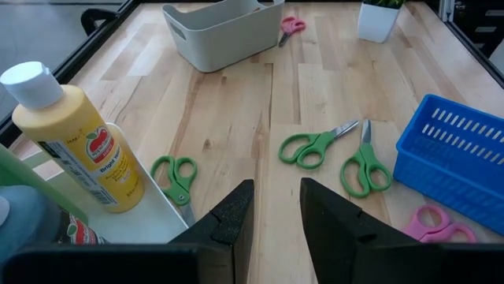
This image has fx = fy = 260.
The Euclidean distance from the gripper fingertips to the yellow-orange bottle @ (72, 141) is 169 millimeters.
